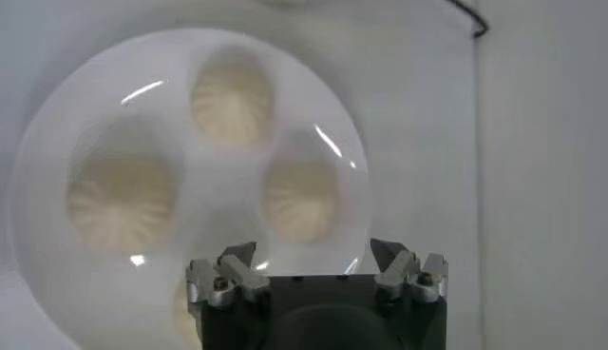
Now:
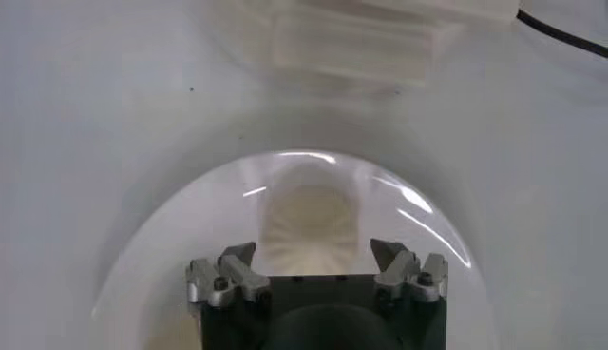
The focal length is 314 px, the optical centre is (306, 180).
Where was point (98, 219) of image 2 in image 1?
[24, 66]
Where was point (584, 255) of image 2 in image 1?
[441, 162]
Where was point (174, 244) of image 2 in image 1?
[107, 96]
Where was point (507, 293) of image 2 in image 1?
[385, 182]
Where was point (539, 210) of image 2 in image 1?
[414, 124]
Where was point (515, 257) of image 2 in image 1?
[394, 156]
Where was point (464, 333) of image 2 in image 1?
[350, 202]
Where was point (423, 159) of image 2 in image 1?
[332, 69]
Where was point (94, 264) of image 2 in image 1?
[18, 108]
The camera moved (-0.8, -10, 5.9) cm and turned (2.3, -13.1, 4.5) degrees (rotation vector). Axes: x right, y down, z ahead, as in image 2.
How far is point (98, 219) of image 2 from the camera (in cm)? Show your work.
Same point in image 1: (24, 66)
Lens distortion: small
Corrected for the turn = (24, 66) rotated by (-2.3, 13.1, -4.5) degrees = (129, 112)
Disparity in y = 112 − 219 = -107 px
Pixels from centre = 112 − 180 = -68 px
Depth = (focal length × move down − pixels from centre × move ahead) ÷ disparity = (314 × (-10) − (-68) × 5.9) ÷ (-107) = (-3140 − (-401.2)) ÷ (-107) = -2738.8 ÷ (-107) = 25.6 cm
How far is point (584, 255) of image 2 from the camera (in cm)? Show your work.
Same point in image 1: (441, 162)
Lens distortion: small
Corrected for the turn = (441, 162) rotated by (-2.3, 13.1, -4.5) degrees = (535, 158)
Disparity in y = 158 − 255 = -97 px
Pixels from centre = 158 − 180 = -22 px
Depth = (focal length × move down − pixels from centre × move ahead) ÷ disparity = (314 × (-10) − (-22) × 5.9) ÷ (-97) = (-3140 − (-129.8)) ÷ (-97) = -3010.2 ÷ (-97) = 31.0 cm
